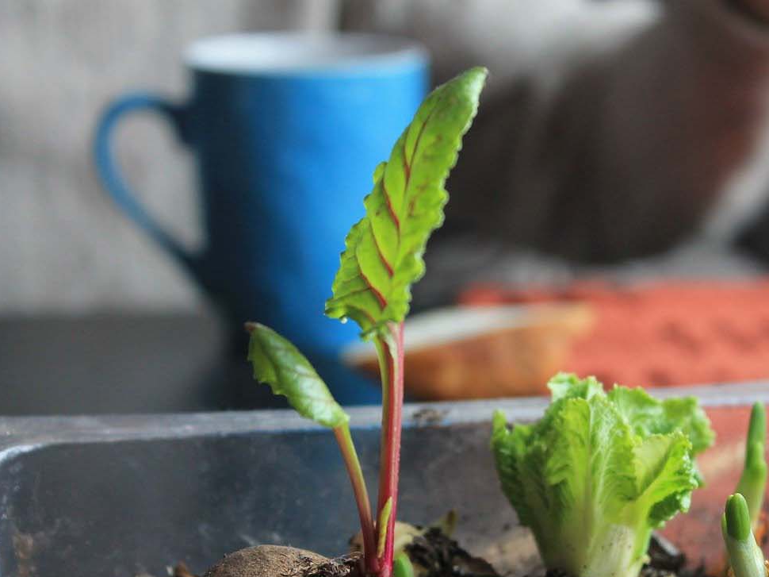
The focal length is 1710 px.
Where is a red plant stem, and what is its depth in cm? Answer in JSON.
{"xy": [391, 442], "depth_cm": 39.3}
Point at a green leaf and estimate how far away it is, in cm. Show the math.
Position in the image: (404, 211)
Edges: (356, 322), (471, 68)
Apparent size = sqrt((471 - 356)^2 + (322 - 68)^2) = 279 px
True size: about 6.0 cm
Distance = focal length * true size / apparent size = 1710 * 6.0 / 279 = 36.8 cm
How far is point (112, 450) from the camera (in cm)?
46.2
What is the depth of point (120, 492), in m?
0.462
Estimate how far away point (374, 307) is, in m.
0.378
